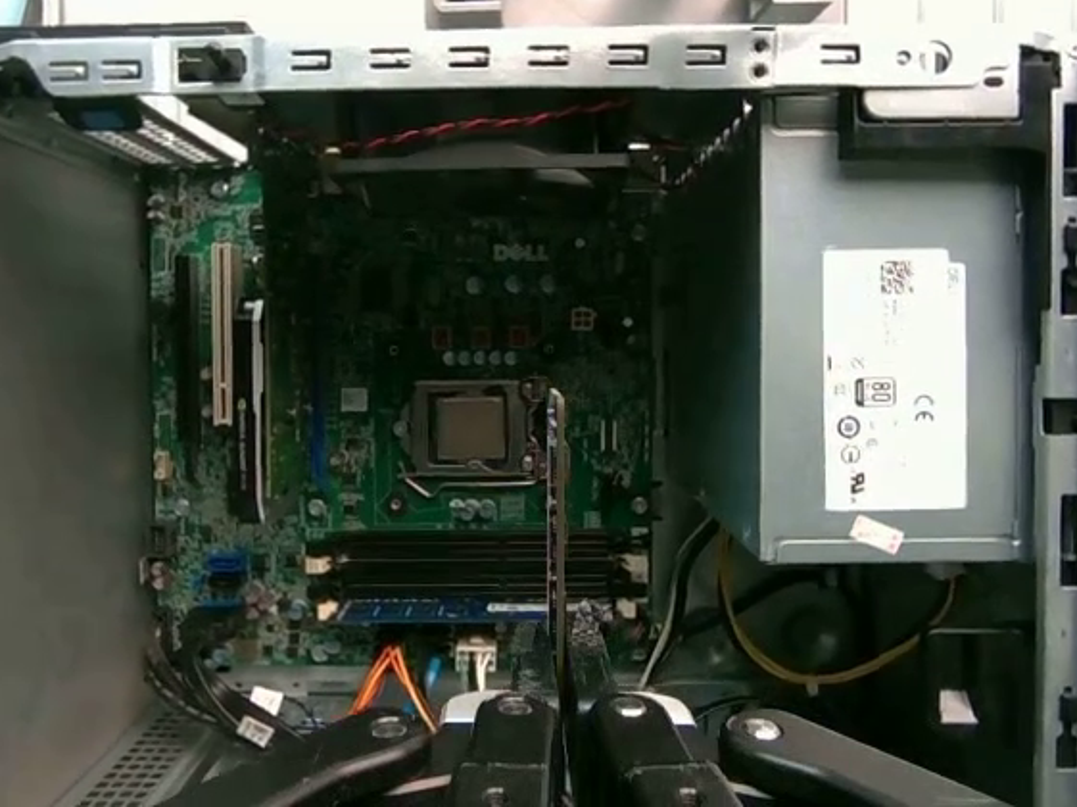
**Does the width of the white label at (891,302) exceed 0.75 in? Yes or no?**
yes

